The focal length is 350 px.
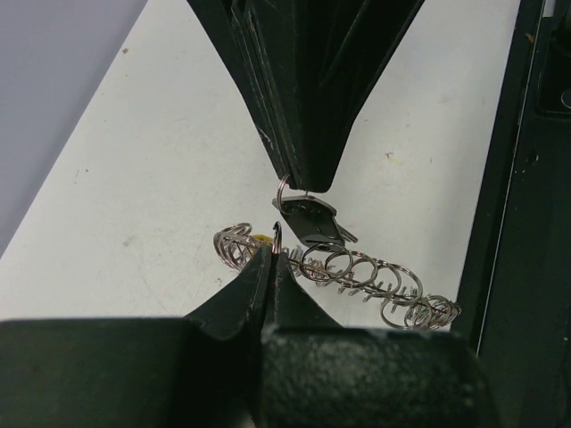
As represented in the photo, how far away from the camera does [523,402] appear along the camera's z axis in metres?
0.30

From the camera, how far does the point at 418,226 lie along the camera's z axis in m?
0.39

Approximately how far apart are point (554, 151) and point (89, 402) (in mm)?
467

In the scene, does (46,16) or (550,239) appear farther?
(46,16)

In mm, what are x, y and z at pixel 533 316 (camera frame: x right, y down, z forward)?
(234, 92, 323)

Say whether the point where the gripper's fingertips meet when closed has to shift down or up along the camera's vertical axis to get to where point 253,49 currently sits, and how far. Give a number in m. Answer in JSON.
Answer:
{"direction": "up", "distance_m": 0.066}

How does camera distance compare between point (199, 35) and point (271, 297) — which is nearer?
point (271, 297)

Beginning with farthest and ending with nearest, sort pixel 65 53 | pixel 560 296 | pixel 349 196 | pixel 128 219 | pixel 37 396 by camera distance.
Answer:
pixel 65 53
pixel 128 219
pixel 349 196
pixel 560 296
pixel 37 396

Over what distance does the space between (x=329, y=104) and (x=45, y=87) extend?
0.71 meters

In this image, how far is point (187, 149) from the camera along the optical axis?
0.55 meters

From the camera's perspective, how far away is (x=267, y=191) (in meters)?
0.47

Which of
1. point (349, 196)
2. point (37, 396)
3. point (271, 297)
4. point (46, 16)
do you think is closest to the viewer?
point (37, 396)

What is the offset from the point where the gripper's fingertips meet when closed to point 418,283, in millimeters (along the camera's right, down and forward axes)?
(144, 51, 211)

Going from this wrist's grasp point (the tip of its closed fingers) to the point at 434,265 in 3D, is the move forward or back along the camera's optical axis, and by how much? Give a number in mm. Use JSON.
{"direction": "forward", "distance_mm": 219}

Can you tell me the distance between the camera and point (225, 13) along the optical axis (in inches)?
3.93

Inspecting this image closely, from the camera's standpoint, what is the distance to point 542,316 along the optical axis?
32.1 centimetres

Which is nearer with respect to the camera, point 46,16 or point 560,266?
point 560,266

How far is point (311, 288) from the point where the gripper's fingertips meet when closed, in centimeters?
26.3

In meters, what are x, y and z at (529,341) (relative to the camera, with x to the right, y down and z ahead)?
(0.225, 0.114, 0.317)

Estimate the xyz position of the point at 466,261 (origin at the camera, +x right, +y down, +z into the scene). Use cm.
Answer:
(18.9, 4.5, 36.2)

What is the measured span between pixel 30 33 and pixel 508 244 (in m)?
0.77

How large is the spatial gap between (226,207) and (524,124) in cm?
37.5

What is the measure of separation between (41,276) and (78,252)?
3.03 inches

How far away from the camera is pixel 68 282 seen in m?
0.53

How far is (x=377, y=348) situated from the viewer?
3.2 centimetres

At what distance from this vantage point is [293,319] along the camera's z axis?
77 mm

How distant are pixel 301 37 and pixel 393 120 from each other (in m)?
0.39
